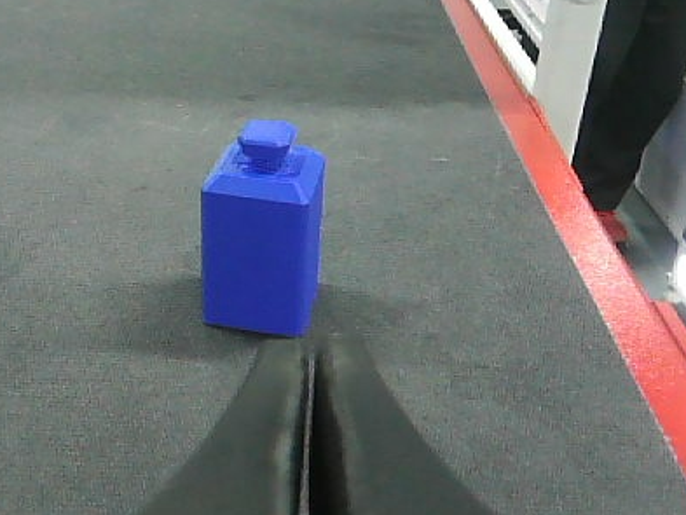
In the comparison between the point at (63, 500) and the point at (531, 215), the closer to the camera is the point at (63, 500).
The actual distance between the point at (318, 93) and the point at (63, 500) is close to 39.4 cm.
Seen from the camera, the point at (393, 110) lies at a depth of 60.8 cm.
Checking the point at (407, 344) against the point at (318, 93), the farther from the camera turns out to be the point at (318, 93).
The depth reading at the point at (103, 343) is 36.8 cm.
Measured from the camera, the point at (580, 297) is 42.2 cm away.
